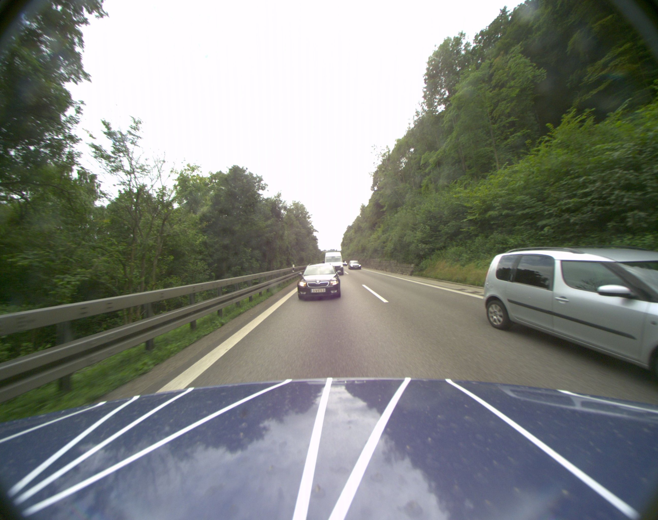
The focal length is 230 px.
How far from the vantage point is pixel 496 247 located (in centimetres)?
1345

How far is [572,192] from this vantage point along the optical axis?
10109 mm

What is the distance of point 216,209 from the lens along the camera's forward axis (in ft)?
61.3

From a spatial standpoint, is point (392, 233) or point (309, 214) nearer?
point (392, 233)

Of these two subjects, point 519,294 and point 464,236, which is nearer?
point 519,294

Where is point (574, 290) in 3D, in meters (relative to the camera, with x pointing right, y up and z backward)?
(4.12, -0.47, -3.90)

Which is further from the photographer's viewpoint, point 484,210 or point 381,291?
point 484,210

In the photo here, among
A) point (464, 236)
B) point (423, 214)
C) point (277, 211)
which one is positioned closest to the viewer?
point (464, 236)

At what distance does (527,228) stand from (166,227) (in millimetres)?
18623

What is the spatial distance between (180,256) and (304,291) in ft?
32.7

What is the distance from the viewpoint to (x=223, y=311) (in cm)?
618

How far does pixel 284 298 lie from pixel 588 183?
516 inches

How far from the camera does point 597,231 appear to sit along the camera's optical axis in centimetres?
926

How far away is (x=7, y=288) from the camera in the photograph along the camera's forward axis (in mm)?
8690

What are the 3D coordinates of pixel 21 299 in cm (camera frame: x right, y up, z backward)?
(-1235, -150, -924)

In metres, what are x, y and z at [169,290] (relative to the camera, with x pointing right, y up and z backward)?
(-8.62, -1.51, -12.37)

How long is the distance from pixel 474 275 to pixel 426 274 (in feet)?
38.3

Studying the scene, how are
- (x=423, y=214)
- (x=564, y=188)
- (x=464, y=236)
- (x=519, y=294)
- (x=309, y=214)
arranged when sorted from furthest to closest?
1. (x=309, y=214)
2. (x=423, y=214)
3. (x=464, y=236)
4. (x=564, y=188)
5. (x=519, y=294)

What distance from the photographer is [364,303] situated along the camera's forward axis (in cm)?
864

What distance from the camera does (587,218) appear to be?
28.4 ft

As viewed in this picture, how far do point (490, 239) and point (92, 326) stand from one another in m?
16.7

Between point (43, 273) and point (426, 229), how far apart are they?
72.7 ft

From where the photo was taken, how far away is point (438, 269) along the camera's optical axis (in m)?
16.0
